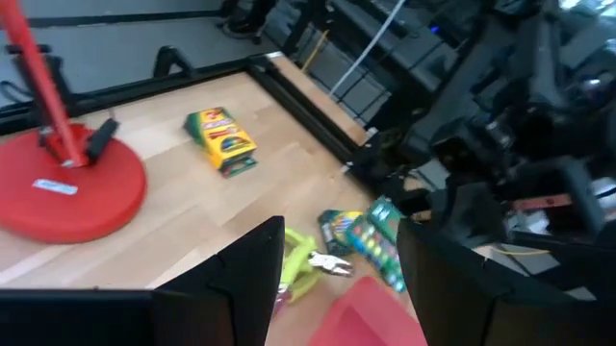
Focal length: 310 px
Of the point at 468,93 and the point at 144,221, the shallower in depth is the point at 144,221.
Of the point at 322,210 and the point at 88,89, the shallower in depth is the point at 322,210.
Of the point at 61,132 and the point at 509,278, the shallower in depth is the point at 509,278.
